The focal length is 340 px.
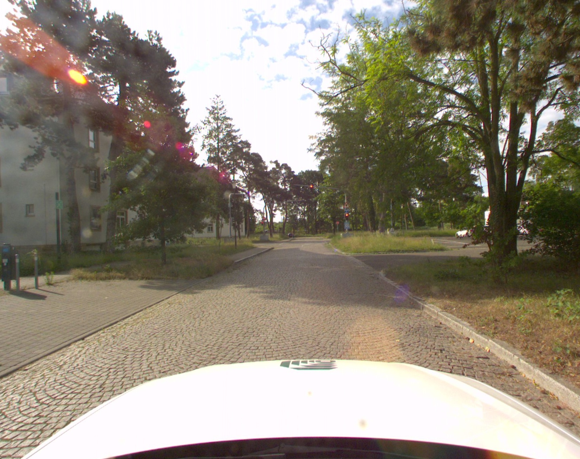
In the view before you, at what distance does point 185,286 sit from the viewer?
36.5 ft

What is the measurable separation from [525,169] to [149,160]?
14.8 metres

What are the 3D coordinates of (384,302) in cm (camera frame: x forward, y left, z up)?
(727, -206, -156)

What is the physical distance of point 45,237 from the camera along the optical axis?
26265 millimetres

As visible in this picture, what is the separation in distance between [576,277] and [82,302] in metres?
12.4

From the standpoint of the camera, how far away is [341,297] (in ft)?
25.5

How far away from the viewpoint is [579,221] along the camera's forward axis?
26.2 feet

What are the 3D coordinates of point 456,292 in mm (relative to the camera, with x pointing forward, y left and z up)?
(6918, -3465, -1293)

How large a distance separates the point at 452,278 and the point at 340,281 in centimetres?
328

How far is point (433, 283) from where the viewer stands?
7.81 meters

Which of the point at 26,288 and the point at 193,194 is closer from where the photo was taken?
the point at 26,288

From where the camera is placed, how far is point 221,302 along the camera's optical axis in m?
7.79

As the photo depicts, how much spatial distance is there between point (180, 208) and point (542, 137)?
45.0 feet

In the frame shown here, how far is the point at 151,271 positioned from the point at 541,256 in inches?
536

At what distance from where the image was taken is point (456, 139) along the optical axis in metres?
6.74

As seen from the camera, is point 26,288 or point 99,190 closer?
point 26,288

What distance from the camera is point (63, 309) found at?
7952mm

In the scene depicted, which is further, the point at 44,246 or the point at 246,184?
the point at 246,184

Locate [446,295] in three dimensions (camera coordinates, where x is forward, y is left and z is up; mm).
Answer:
(6909, -3247, -1361)

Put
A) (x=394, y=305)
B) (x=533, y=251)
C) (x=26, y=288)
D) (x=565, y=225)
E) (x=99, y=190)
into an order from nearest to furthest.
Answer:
1. (x=394, y=305)
2. (x=565, y=225)
3. (x=533, y=251)
4. (x=26, y=288)
5. (x=99, y=190)

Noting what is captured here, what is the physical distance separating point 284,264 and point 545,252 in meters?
10.2

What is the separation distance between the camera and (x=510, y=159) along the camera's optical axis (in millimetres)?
9904

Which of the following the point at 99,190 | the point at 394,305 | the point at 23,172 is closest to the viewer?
the point at 394,305
